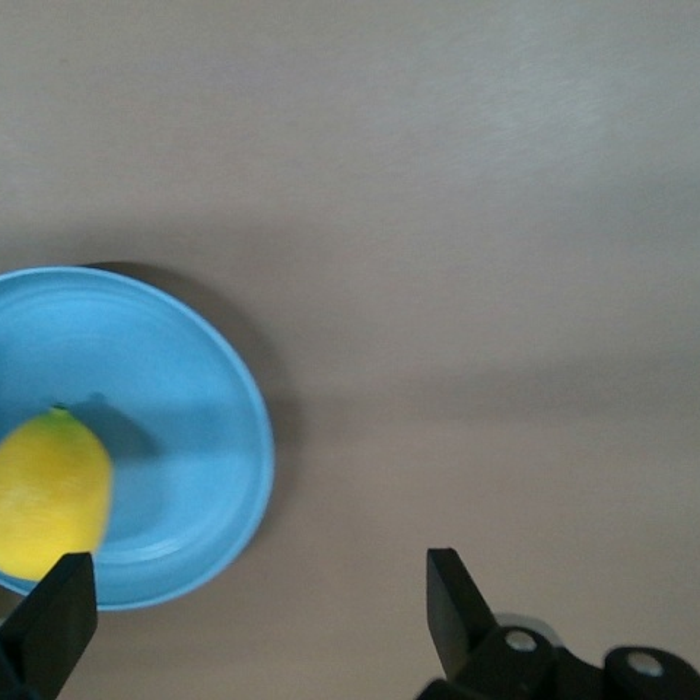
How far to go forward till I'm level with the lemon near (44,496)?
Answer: 9.6 cm
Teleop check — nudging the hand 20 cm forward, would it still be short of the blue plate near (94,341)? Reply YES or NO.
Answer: NO
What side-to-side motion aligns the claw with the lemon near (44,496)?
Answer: Left: 10.7 cm
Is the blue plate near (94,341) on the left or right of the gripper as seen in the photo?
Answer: Left
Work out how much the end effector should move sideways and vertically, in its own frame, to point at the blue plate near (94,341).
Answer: Left: 9.3 cm, up: 5.0 cm
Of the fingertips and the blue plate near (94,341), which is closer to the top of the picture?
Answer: The blue plate near (94,341)
